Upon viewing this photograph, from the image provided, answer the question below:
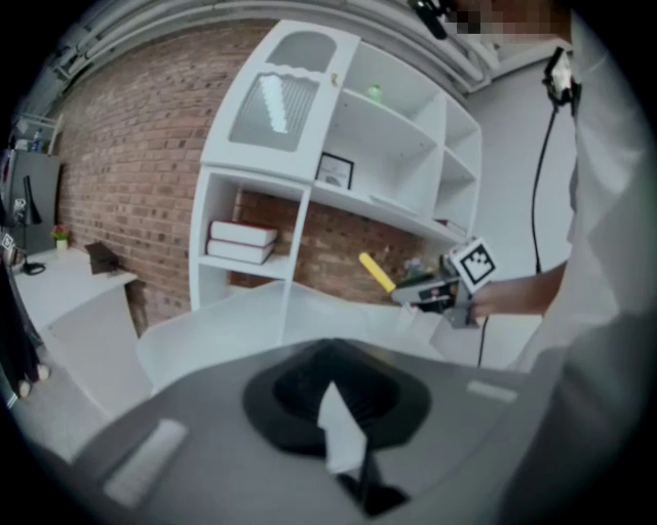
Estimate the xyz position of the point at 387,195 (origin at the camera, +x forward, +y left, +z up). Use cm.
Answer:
(67.1, -27.1, 31.9)

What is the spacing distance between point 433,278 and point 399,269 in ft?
2.14

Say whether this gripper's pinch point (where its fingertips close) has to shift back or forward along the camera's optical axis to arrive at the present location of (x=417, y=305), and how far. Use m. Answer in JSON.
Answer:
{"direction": "forward", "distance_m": 0.188}

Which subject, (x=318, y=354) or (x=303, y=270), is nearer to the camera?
(x=318, y=354)

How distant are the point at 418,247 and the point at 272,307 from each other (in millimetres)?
844

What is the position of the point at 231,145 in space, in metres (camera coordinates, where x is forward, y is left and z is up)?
(0.289, 0.244, 0.292)

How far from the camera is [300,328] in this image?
420 millimetres

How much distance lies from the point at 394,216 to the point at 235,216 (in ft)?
2.15

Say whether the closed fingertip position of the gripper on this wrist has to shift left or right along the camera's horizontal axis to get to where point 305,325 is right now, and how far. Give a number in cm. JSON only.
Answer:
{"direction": "left", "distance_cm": 7.8}

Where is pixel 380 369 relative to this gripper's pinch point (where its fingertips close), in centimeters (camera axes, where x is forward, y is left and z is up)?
(-5.0, -1.5, 0.5)

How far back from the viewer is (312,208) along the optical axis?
2.229 ft

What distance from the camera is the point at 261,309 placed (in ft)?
1.18

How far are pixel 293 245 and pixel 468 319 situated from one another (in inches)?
16.48

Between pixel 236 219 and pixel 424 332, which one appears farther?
pixel 424 332

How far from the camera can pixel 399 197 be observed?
2.050ft

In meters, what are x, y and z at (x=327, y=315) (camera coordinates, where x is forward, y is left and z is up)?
(0.403, 0.005, -0.142)

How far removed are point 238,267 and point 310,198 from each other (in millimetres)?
358

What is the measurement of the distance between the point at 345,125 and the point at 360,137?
0.09 metres

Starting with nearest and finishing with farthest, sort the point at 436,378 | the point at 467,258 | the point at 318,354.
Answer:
the point at 436,378, the point at 318,354, the point at 467,258

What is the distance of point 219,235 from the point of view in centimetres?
38.5

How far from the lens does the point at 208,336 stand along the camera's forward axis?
22.3 centimetres

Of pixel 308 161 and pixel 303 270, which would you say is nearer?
pixel 308 161

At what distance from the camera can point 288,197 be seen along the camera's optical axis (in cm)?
55.7

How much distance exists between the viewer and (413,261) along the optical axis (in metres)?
0.68

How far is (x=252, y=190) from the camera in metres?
0.55

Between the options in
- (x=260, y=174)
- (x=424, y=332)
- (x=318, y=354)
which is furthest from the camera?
(x=424, y=332)

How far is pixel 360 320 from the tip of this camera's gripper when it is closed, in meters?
0.26
